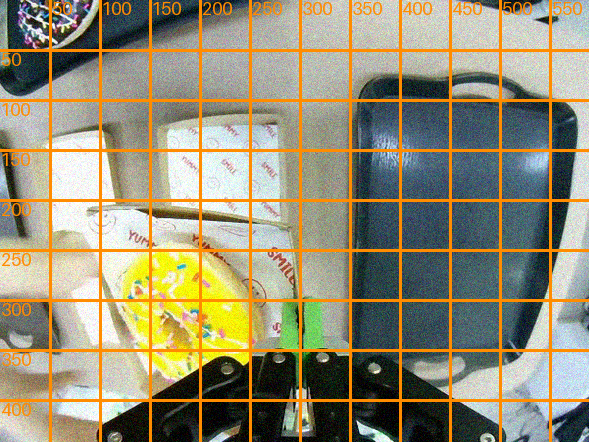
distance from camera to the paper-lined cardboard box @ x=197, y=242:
14.1cm
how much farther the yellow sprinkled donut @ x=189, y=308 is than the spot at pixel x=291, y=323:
2.1cm
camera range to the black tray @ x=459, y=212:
36.1cm
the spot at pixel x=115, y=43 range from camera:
29.6cm
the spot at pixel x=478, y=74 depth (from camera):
27.7cm
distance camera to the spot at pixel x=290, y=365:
10.2cm
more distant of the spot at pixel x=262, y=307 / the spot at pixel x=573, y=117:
The spot at pixel x=573, y=117
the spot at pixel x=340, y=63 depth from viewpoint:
31.3cm
